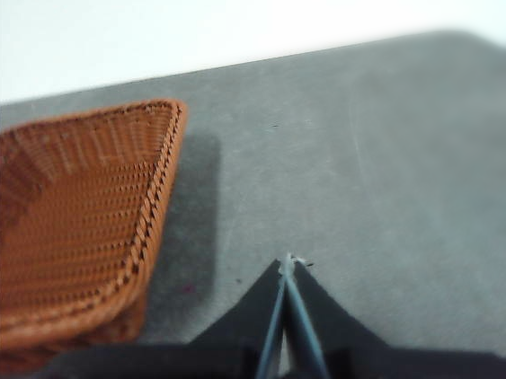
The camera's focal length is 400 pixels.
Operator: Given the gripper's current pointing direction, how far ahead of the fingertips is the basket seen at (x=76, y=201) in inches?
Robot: 9.2 inches
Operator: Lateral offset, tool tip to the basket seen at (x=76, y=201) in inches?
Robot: 7.8 inches left
